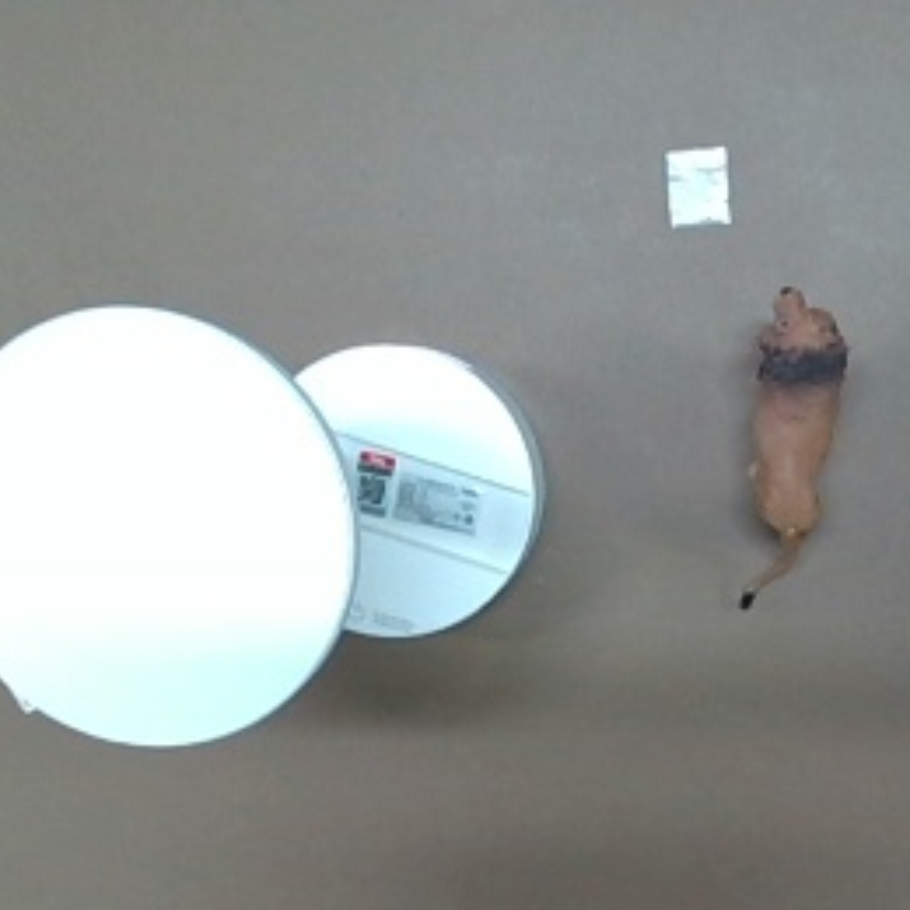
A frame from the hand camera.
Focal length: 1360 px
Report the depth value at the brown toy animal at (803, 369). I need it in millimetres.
491

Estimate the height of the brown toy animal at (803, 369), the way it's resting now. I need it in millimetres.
69

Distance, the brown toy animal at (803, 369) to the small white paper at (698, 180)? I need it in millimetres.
107

